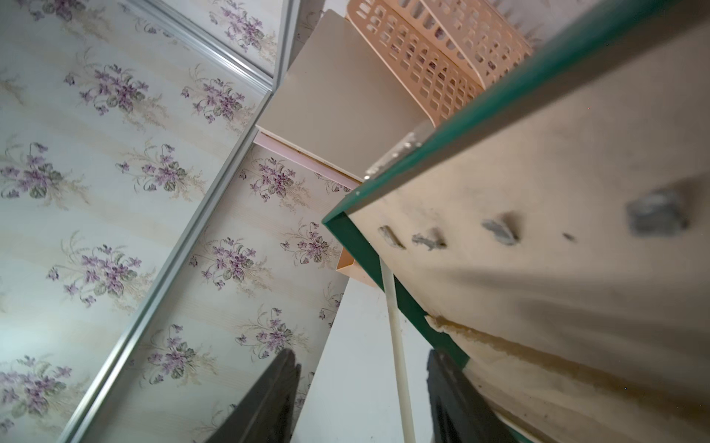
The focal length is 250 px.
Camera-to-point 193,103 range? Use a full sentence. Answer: The estimated depth of point 193,103 from the camera is 62.6 cm.
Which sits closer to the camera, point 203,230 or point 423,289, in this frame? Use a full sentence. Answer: Of point 203,230 and point 423,289, nearest the camera position is point 423,289.
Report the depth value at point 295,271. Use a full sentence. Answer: As far as I can tell, point 295,271 is 67.3 cm from the camera.
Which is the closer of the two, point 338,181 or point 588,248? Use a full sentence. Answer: When point 338,181 and point 588,248 are compared by distance to the camera, the closer is point 588,248.
